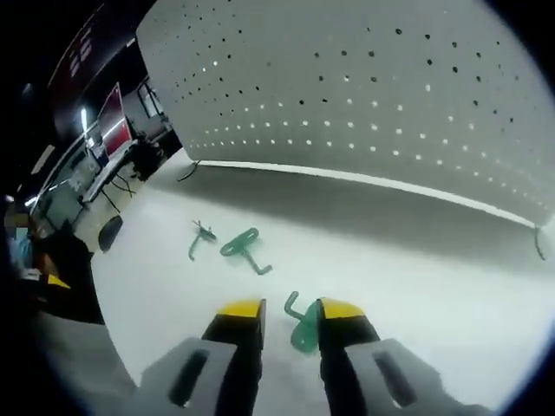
1. what is distance of the green hook near 303,325 to the camera
Roughly is fine.
123 millimeters
2. Please report the distance between the lens and the surface at 198,289. Roughly is fine.
165 millimeters
3. Please identify which of the pegboard near 364,95 and the surface at 430,311 is nearest the camera.
The surface at 430,311
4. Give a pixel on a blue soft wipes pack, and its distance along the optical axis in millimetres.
No blue soft wipes pack in view, so I can't say.
5. Tell me the distance from the viewpoint to the surface at 322,282. Roughly is fine.
146 millimeters
